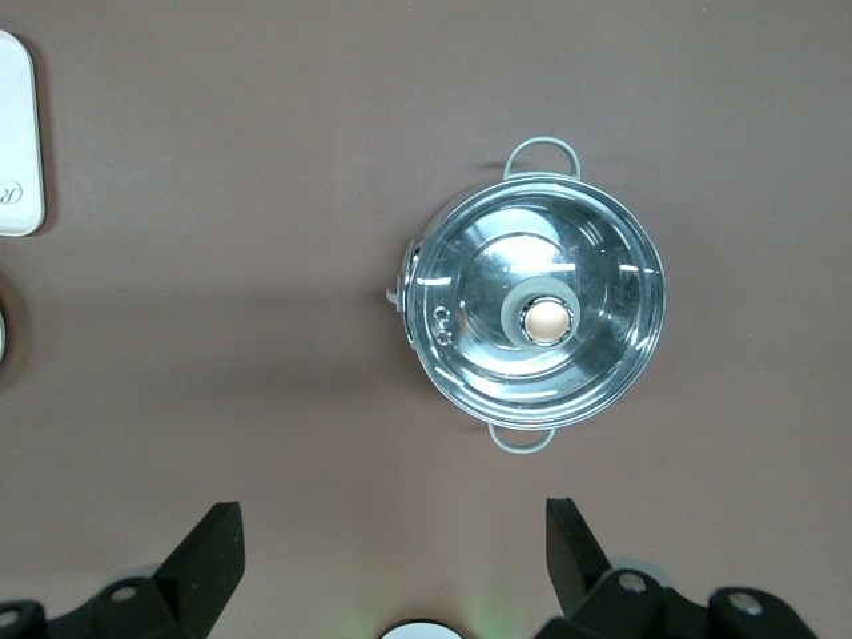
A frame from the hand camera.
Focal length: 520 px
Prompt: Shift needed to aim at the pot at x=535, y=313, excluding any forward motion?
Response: 4.1 in right and 1.4 in up should do it.

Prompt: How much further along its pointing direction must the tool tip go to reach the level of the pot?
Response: About 10.9 in.

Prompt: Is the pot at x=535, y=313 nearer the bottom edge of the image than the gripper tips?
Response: No.

